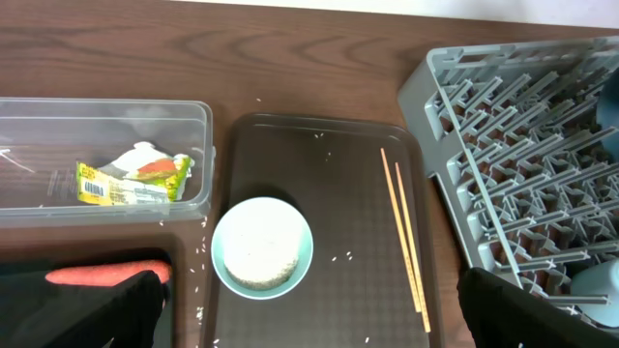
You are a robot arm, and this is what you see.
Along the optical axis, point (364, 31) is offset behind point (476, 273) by 50 centimetres.
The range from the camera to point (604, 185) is 52 centimetres.
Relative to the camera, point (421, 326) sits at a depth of 41 centimetres.
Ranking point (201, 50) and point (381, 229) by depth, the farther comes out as point (201, 50).
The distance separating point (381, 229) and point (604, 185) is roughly 40 centimetres.
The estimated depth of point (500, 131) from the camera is 54 centimetres.
